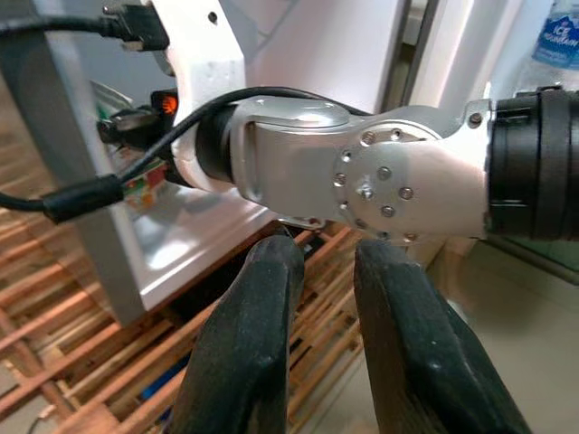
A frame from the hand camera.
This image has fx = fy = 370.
How much further from the lens than the spot at (338, 180) is the spot at (374, 37)?
Answer:
~27.8 centimeters
How much further from the lens than the spot at (46, 313) is the spot at (535, 57)?
Answer:
~5.1 centimeters
How much further from the lens than the spot at (276, 152) is the spot at (200, 185)?
Answer:
~4.7 centimeters
